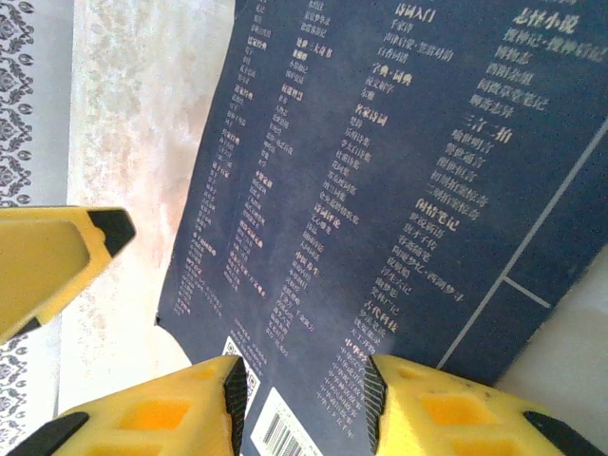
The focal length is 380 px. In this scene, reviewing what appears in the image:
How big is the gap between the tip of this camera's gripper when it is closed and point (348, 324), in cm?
2.0

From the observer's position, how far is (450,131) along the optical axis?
8.6 centimetres

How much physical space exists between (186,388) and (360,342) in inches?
1.95

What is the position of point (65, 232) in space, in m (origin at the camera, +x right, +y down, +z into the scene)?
(-0.072, 0.000, 0.111)

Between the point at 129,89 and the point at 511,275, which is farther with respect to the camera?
the point at 129,89

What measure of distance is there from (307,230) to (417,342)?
4.7 centimetres

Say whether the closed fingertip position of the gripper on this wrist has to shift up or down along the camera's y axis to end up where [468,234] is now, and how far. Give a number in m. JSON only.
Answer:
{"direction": "up", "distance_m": 0.035}

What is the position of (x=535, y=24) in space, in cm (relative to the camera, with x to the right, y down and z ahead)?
(4.6, -4.1, 7.3)

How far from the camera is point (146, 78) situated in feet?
0.816

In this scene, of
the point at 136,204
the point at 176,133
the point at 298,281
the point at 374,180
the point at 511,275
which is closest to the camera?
the point at 511,275

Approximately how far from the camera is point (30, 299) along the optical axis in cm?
9.8

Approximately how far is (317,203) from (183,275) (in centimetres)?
9.5

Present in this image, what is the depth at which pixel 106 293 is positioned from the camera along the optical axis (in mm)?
338

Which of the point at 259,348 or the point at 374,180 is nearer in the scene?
the point at 374,180

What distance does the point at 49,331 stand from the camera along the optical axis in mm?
579

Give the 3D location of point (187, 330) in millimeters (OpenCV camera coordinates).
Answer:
(-56, 47, 179)

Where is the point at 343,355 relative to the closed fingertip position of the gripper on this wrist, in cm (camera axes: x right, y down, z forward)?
(1.1, 0.1, 1.5)

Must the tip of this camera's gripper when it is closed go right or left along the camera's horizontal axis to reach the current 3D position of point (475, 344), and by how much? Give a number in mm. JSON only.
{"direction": "right", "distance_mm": 38}

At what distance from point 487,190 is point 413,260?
2.4 centimetres

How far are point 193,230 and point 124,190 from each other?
0.151m

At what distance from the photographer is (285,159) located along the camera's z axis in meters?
0.123

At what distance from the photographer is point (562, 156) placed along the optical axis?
0.230 feet

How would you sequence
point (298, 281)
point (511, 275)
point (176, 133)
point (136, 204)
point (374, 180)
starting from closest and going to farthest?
1. point (511, 275)
2. point (374, 180)
3. point (298, 281)
4. point (176, 133)
5. point (136, 204)

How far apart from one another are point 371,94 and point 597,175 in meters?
0.056

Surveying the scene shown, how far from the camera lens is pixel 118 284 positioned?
308 mm

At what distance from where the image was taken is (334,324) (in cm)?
11.0

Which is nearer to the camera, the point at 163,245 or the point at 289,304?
the point at 289,304
